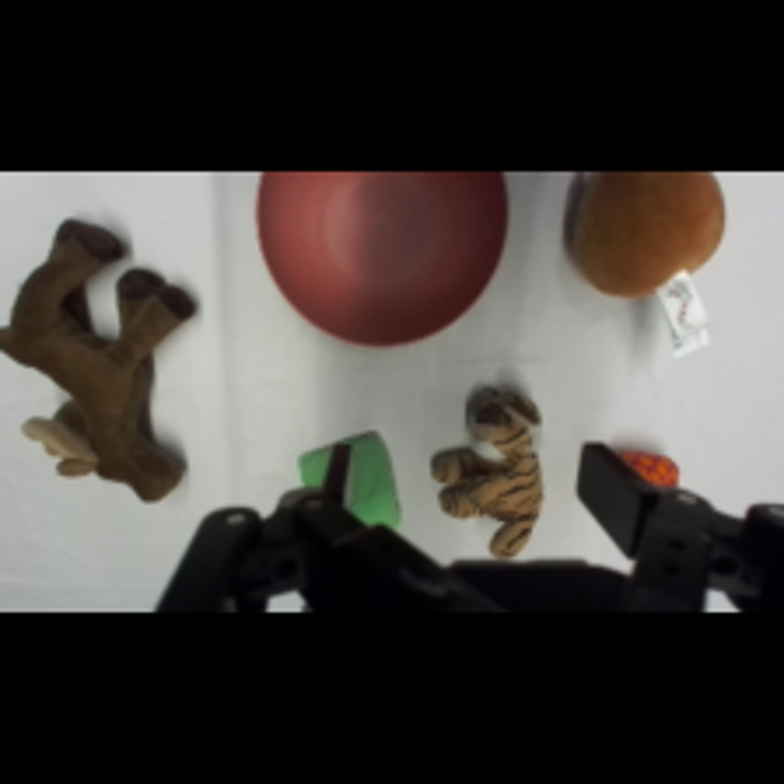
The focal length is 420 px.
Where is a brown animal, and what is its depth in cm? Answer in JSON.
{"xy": [96, 358], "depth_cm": 33.6}
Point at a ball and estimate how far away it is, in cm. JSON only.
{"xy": [652, 467], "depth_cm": 37.0}
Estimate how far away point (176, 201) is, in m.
0.34
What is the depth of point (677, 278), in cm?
30.1
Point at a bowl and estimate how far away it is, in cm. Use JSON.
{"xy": [383, 250], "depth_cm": 35.3}
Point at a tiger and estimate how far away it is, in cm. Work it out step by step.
Pixel: (491, 470)
Edges: (432, 470), (540, 470)
Size in pixels = 540 - 432 = 108 px
True size: about 9.7 cm
Depth = focal length * true size / size in pixels = 420 * 9.7 / 108 = 37.7 cm
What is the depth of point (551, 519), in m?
0.44
